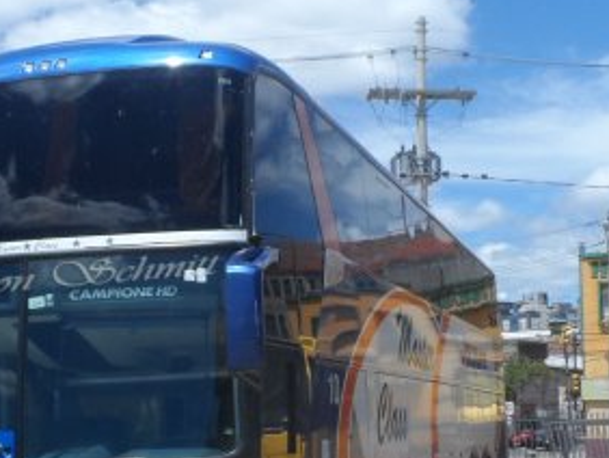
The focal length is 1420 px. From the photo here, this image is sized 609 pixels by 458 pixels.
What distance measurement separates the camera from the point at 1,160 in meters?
8.74

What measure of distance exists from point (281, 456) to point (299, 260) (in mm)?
1363

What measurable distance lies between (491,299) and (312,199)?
1130cm

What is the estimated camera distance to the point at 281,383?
8.74 metres

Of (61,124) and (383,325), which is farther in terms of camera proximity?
(383,325)

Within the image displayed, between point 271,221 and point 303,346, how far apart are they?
992mm

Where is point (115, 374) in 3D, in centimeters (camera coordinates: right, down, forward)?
(-107, 83, 810)

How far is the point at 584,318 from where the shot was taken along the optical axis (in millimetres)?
64630

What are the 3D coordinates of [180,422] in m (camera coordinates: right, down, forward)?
(-0.70, 1.09, 8.02)

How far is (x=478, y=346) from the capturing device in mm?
18834

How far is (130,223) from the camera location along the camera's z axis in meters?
8.36

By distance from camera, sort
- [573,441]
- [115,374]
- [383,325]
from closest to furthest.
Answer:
[115,374], [383,325], [573,441]

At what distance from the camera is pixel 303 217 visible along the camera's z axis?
9.61 m

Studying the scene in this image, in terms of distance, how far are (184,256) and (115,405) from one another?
932 millimetres

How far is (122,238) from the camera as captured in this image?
8313mm

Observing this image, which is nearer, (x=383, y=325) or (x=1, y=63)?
(x=1, y=63)

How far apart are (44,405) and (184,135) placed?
177 cm

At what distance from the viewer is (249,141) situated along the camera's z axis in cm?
849

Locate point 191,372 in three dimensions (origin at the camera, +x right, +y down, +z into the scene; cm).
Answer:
(-64, 81, 805)

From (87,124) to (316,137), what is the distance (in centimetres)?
232

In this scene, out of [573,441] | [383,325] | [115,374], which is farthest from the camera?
[573,441]

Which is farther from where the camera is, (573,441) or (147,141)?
(573,441)

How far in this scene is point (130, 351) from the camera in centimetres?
811
